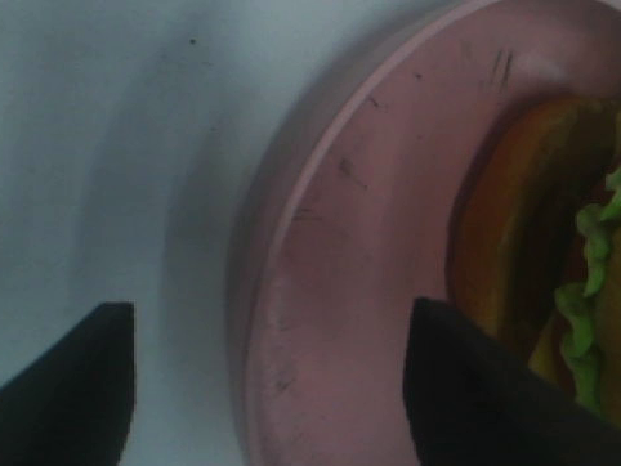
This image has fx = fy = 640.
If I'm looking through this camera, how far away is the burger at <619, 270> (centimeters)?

16.4 centimeters

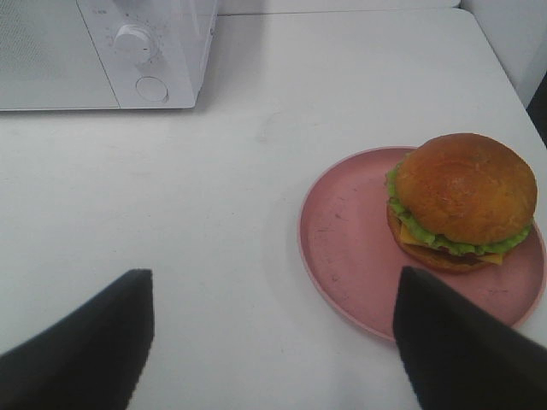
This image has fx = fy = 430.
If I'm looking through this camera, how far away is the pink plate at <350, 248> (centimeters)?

39.5 centimeters

